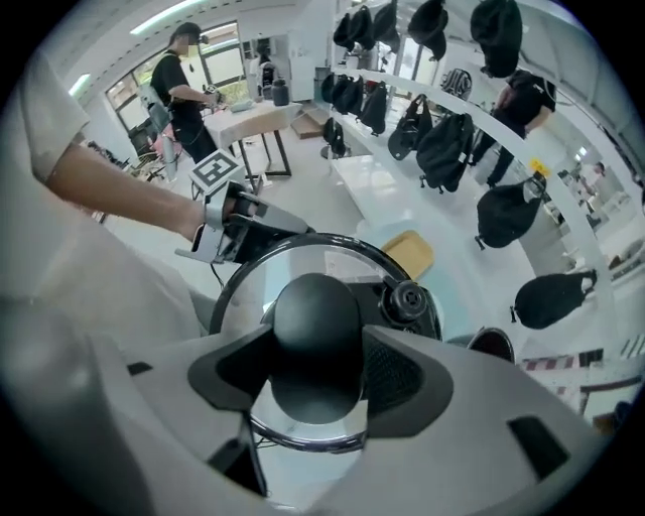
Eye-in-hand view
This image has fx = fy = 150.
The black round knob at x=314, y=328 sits 9.7 centimeters from the camera.
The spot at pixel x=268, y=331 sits 9.5 centimeters from the camera.
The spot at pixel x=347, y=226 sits 131.6 centimeters from the camera.
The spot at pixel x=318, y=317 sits 9.8 centimeters from the camera.
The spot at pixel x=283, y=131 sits 222.1 centimeters from the camera.
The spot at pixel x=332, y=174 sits 162.2 centimeters from the camera.
